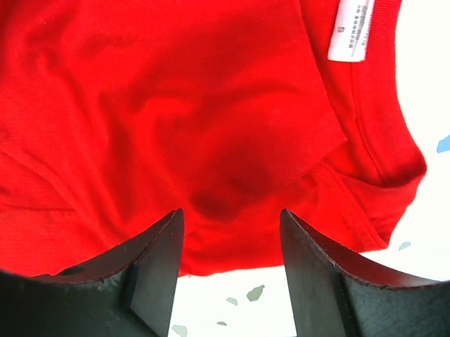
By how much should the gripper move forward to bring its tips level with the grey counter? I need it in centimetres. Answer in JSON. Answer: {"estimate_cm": null}
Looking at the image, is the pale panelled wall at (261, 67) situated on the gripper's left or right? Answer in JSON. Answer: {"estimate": null}
